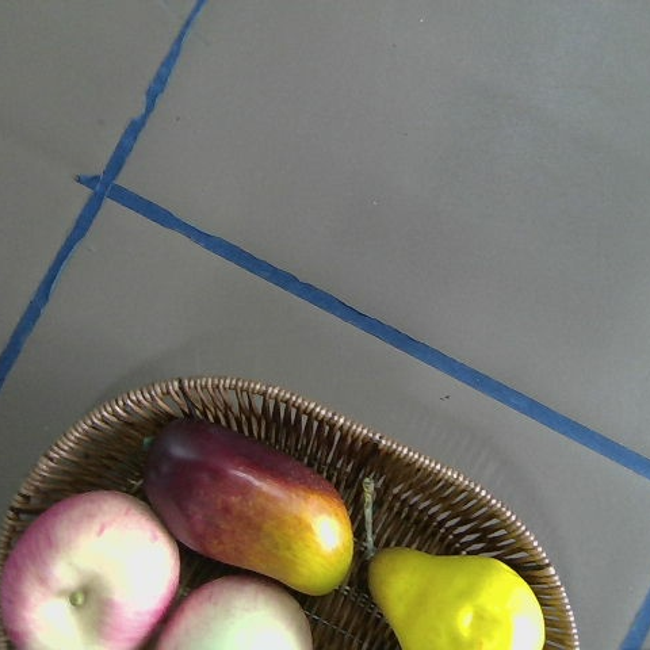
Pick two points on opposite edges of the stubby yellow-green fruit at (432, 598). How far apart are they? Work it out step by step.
Real span ≈ 8.0 cm
Opposite edges: (374, 598), (535, 598)
Apparent span = 535 - 374 = 161 px
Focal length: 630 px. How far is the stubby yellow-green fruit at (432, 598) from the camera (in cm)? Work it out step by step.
Depth = focal length × real span / apparent span = 630 × 8.0 / 161 = 31.3 cm
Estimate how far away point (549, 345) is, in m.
0.364
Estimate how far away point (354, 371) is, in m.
0.368
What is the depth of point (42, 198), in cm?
38.2
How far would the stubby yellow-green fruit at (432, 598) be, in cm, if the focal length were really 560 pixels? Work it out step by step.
Depth = focal length × real span / apparent span = 560 × 8.0 / 161 = 27.8 cm
